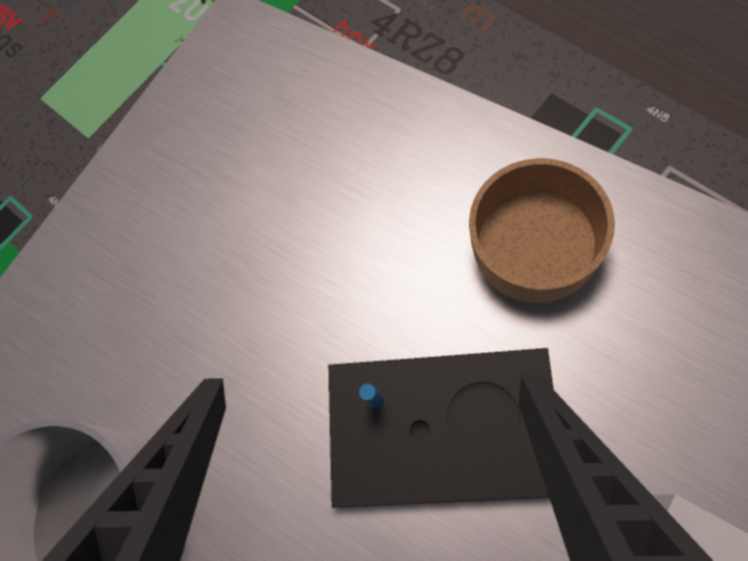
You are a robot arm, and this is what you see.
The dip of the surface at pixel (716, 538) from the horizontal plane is 0 deg.
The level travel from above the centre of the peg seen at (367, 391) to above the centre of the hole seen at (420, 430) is 1.0 inches.
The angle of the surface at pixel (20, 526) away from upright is 1 deg.
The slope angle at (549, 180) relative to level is 86 deg.
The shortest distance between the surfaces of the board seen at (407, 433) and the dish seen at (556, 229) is 1.0 inches.
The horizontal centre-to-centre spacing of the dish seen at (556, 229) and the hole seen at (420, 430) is 4.6 inches.
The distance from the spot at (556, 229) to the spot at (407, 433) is 5.3 inches.
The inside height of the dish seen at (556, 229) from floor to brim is 1.1 inches.
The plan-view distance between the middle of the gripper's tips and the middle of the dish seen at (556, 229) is 4.9 inches.
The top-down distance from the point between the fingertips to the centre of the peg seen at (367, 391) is 1.5 inches.
